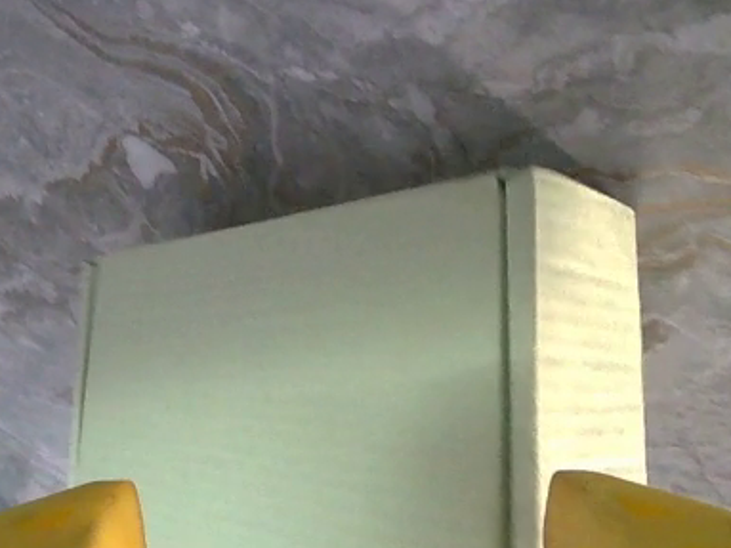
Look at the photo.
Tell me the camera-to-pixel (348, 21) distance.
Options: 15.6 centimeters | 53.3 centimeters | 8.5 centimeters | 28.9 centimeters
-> 15.6 centimeters
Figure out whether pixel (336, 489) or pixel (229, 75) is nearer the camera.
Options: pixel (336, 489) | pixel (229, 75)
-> pixel (336, 489)
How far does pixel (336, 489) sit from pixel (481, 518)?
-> 3.2 centimeters.
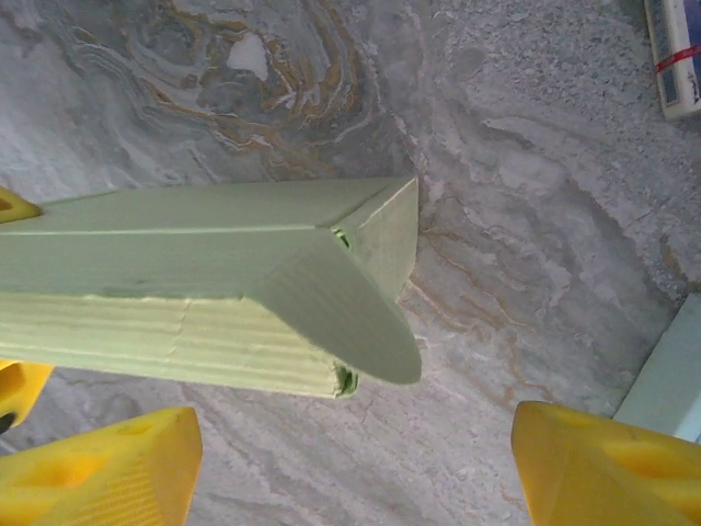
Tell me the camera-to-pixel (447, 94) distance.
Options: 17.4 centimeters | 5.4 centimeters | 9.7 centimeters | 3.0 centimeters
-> 17.4 centimeters
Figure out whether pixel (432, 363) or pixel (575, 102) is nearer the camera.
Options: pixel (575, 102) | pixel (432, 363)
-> pixel (575, 102)
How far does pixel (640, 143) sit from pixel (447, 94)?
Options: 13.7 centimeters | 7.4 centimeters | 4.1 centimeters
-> 7.4 centimeters
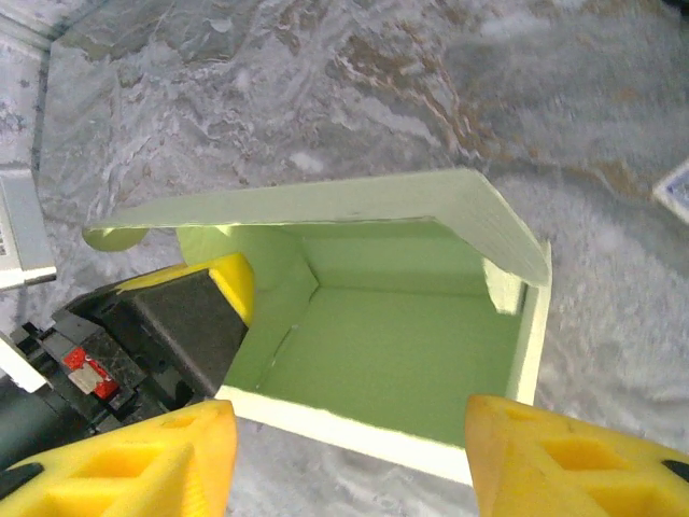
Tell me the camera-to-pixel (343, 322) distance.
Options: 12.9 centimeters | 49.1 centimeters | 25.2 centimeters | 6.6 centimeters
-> 25.2 centimeters
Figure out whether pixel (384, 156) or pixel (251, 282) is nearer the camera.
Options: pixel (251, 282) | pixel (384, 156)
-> pixel (251, 282)
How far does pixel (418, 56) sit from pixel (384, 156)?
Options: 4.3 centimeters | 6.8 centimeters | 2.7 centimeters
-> 6.8 centimeters
